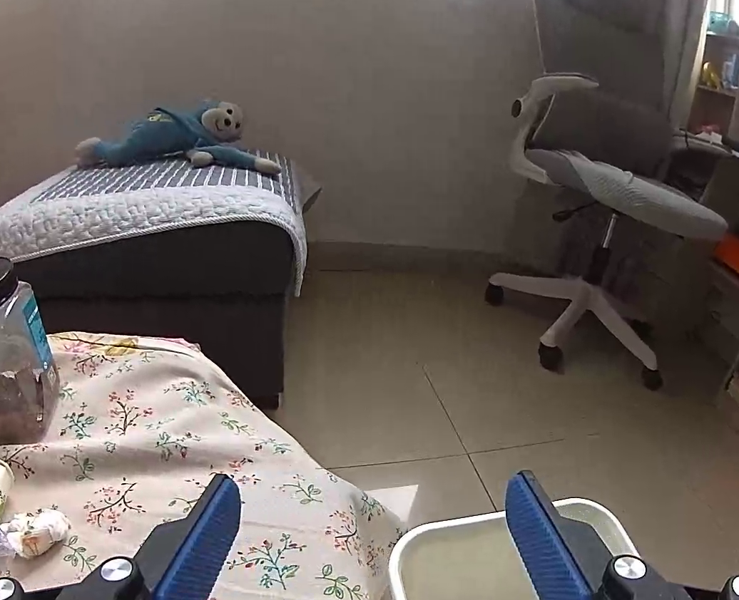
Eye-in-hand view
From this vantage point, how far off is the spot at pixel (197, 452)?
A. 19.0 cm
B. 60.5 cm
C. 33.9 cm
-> C.
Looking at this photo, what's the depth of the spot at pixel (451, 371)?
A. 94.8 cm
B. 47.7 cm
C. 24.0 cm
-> A.
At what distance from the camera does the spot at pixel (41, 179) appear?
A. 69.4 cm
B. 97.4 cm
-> B.
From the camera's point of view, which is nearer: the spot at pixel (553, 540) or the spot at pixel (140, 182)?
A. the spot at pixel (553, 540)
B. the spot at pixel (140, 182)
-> A.
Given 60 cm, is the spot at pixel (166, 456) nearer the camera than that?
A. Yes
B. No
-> A.
